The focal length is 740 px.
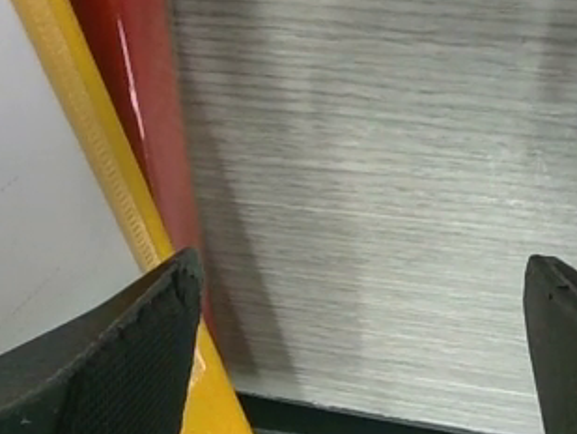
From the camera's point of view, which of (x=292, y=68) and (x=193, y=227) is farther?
(x=193, y=227)

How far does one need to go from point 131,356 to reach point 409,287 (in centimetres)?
11.7

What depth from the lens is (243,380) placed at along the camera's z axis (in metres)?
0.28

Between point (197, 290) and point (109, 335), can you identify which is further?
point (197, 290)

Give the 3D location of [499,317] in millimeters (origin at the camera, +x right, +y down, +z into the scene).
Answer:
(61, 29, 209)

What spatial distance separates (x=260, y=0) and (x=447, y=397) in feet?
0.50

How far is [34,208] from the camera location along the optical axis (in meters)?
0.13

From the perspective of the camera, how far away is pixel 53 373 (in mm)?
90

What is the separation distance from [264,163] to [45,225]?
68 millimetres

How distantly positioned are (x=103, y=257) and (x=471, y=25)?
3.38 inches

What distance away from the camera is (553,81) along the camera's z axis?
14.7 centimetres

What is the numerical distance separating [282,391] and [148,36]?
0.16m

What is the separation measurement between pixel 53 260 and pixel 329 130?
0.07 m

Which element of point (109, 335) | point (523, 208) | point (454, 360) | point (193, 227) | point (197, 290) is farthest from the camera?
point (454, 360)

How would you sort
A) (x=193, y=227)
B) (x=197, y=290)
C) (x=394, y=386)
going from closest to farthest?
1. (x=197, y=290)
2. (x=193, y=227)
3. (x=394, y=386)

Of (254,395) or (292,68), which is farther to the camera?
(254,395)

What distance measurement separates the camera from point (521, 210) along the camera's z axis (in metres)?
0.18

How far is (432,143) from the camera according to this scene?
16.8 centimetres

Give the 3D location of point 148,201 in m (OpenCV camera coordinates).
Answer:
(-0.028, -0.004, 0.156)

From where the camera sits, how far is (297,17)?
155 mm

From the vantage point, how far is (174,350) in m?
0.13

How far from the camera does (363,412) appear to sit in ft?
0.91

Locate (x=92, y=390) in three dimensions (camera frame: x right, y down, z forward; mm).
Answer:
(-23, 21, 93)
